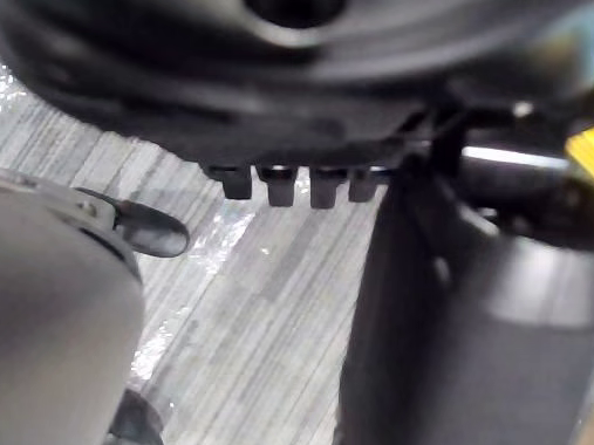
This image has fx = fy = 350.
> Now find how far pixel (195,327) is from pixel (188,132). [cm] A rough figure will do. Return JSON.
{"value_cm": 61}
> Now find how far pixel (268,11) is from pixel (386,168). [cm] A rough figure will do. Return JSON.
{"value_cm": 4}
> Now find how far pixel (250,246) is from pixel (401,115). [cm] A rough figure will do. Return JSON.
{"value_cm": 58}
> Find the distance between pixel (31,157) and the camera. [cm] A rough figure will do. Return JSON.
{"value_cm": 53}
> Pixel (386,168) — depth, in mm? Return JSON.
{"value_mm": 79}
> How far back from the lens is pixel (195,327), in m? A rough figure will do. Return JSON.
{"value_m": 0.62}
